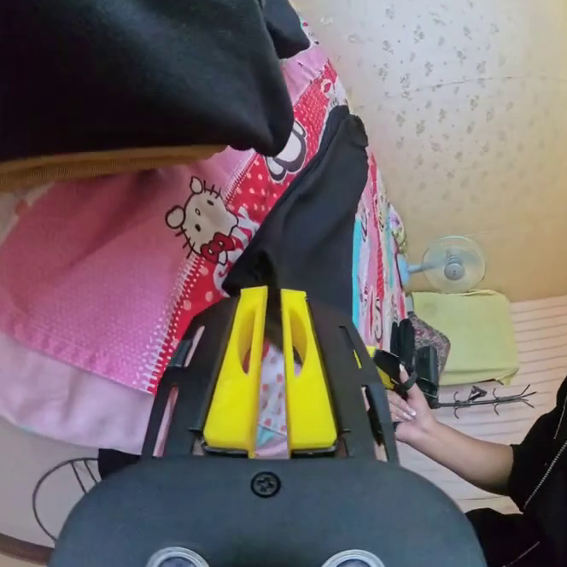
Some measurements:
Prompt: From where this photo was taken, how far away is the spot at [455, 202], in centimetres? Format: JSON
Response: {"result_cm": 157.1}

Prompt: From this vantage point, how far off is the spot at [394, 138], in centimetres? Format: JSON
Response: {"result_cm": 133.9}

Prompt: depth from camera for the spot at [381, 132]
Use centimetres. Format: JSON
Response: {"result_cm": 133.2}

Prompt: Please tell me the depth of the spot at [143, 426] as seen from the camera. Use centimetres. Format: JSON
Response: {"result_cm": 13.4}

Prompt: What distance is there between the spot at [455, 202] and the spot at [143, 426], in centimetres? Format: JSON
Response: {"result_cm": 217.9}

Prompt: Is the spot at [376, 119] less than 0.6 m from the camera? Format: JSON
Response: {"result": false}

